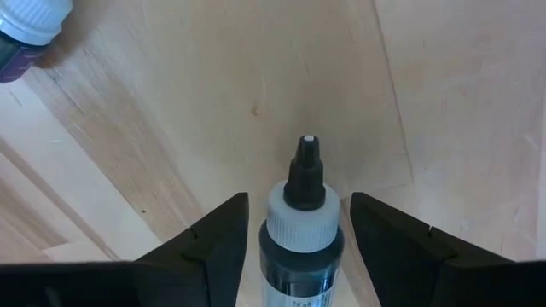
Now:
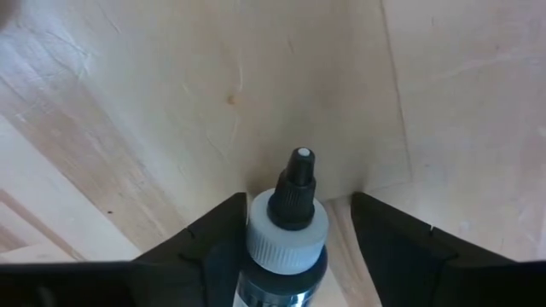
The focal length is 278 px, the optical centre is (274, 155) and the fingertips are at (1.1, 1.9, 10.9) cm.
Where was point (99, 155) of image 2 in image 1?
[139, 160]
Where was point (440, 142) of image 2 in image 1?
[436, 147]
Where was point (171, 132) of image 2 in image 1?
[203, 140]
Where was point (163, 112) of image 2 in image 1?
[197, 123]
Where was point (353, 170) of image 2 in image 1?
[359, 171]
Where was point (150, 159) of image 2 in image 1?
[183, 163]
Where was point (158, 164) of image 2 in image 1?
[189, 168]
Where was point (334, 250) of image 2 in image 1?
[346, 239]
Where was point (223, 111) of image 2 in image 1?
[248, 121]
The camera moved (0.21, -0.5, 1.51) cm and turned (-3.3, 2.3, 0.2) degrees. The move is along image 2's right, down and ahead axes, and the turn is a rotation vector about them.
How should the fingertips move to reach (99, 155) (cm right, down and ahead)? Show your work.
Match in image 1: (139, 160)
Lens distortion: small
Corrected for the turn = (139, 160) rotated by (3.3, -2.3, -0.2) degrees = (125, 144)
Shift in x = 125 − 99 = 26 px
Pixels from centre = 125 − 274 = -149 px
Depth = (focal length × move right − pixels from centre × move ahead) ÷ shift = (278 × 0.21 − (-149) × 1.51) ÷ 26 = (58.38 − (-224.99)) ÷ 26 = 283.37 ÷ 26 = 10.9 cm
Right of the camera = (x − centre x) × depth ÷ focal length = (99 − 274) × 10.9 ÷ 278 = -6.9 cm
Down from the camera = (y − centre y) × depth ÷ focal length = (155 − 155) × 10.9 ÷ 278 = 0.0 cm
From the fingertips = (right, down, depth) − fingertips = (-6.9, 0.0, 10.9) − (1.1, 1.9, 10.9) = (-8.0, -1.9, 0.0) cm
Between the fingers? no
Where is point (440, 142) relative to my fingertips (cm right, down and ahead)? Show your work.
Match in image 1: (436, 147)
Lens distortion: small
Corrected for the turn = (436, 147) rotated by (3.3, -2.3, -0.2) degrees = (422, 131)
Shift in x = 422 − 440 = -18 px
Pixels from centre = 422 − 274 = 148 px
Depth = (focal length × move right − pixels from centre × move ahead) ÷ shift = (278 × 0.21 − 148 × 1.51) ÷ (-18) = (58.38 − 223.48) ÷ (-18) = -165.1 ÷ (-18) = 9.2 cm
Right of the camera = (x − centre x) × depth ÷ focal length = (440 − 274) × 9.2 ÷ 278 = 5.5 cm
Down from the camera = (y − centre y) × depth ÷ focal length = (142 − 155) × 9.2 ÷ 278 = -0.4 cm
From the fingertips = (right, down, depth) − fingertips = (5.5, -0.4, 9.2) − (1.1, 1.9, 10.9) = (4.4, -2.3, -1.7) cm
Between the fingers? no
